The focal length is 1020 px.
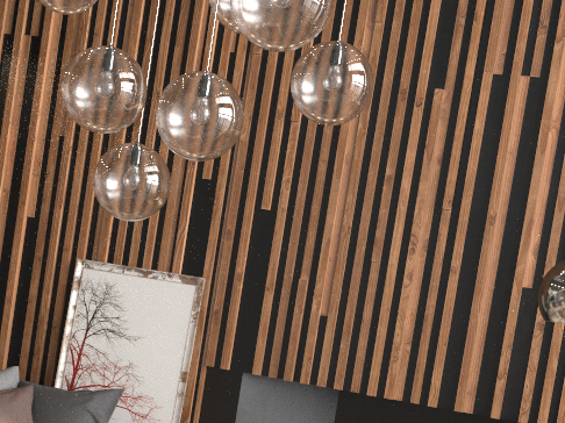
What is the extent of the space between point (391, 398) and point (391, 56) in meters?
1.67

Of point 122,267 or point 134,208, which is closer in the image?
point 134,208

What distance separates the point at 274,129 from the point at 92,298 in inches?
51.1

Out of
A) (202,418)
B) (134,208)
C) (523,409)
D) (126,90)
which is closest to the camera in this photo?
(126,90)

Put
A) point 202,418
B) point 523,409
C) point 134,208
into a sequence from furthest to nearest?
1. point 202,418
2. point 523,409
3. point 134,208

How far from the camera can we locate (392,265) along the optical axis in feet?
16.5

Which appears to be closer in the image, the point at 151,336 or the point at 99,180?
the point at 99,180

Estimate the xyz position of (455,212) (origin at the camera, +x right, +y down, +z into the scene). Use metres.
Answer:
(0.82, 0.01, 5.02)

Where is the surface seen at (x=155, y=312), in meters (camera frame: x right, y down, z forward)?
(-0.66, 0.52, 5.25)

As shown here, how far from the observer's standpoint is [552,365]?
4.81 meters

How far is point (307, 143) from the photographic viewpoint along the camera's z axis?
5.20 meters

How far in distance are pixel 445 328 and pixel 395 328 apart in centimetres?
24

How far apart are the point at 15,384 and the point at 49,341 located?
1.43 ft

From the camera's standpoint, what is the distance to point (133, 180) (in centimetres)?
303

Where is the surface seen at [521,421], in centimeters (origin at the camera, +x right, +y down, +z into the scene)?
(113, 99, 483)

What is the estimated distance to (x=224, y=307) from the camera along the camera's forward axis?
206 inches

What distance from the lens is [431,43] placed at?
510cm

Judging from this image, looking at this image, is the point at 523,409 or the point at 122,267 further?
the point at 122,267

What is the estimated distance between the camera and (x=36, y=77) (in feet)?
18.2

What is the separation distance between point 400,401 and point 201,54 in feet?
6.90

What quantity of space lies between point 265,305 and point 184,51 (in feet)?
4.57

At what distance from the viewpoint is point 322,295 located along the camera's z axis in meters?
5.10

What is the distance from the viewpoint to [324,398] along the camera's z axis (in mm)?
5450
